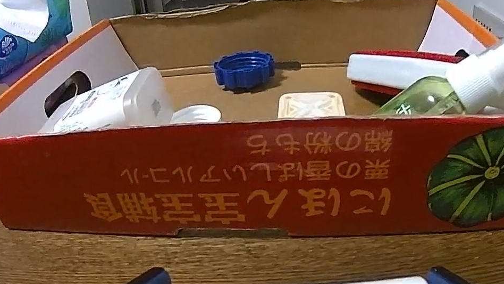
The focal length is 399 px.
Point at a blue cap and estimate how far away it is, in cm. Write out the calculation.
Pixel: (244, 71)
Opposite edges: (214, 73), (275, 69)
Apparent size = √((275 - 214)² + (73 - 69)²) = 61 px
Real size ≈ 5.2 cm
Distance = focal length · real size / apparent size = 399 · 5.2 / 61 = 34.0 cm
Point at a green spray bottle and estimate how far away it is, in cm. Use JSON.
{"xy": [455, 88], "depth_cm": 15.0}
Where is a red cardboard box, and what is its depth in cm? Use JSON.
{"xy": [257, 185], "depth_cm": 17.4}
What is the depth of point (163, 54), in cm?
36.6
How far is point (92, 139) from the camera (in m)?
0.16
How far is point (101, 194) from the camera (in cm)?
18.0
